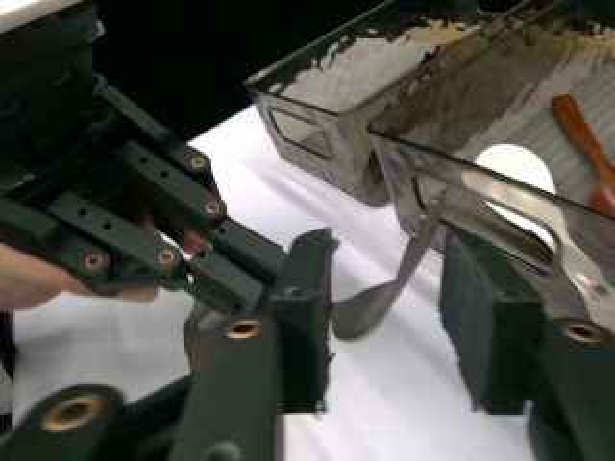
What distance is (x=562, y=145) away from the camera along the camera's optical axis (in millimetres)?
271

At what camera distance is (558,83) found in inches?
11.95

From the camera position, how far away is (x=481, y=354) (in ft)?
0.249

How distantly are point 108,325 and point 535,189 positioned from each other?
0.973 ft

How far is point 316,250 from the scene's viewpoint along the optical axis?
9.3cm

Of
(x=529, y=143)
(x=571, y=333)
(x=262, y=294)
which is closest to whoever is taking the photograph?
(x=571, y=333)

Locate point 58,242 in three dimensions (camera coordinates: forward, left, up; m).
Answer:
(0.150, 0.084, -0.004)

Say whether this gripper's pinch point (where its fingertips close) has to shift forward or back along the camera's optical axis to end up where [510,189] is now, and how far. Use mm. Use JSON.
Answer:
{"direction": "forward", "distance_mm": 46}

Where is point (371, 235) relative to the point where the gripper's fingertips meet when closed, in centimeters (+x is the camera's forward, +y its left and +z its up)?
(16.8, -2.4, 0.3)

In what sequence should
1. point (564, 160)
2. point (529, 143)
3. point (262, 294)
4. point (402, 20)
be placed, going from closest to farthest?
point (262, 294)
point (564, 160)
point (529, 143)
point (402, 20)

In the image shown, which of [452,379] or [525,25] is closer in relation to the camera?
[452,379]

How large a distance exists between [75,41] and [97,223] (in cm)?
6.4

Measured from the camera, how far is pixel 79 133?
0.172m

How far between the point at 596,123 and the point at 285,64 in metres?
0.256

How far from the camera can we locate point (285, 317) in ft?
0.241

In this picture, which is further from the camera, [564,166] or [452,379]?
[564,166]

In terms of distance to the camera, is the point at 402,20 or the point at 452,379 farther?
the point at 402,20

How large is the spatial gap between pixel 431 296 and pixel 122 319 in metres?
0.223

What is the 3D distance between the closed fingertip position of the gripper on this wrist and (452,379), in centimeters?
10.8

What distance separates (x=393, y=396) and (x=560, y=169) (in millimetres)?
181

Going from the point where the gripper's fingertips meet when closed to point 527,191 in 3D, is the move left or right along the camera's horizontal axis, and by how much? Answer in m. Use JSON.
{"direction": "right", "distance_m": 0.063}

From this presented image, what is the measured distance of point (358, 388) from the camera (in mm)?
202

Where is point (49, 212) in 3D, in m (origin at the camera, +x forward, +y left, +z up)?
(0.156, 0.091, 0.006)

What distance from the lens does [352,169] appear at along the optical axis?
287 millimetres

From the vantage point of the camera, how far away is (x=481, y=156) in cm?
25.2

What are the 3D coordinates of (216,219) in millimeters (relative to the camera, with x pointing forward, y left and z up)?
(167, 35, 4)

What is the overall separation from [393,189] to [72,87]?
16.2cm
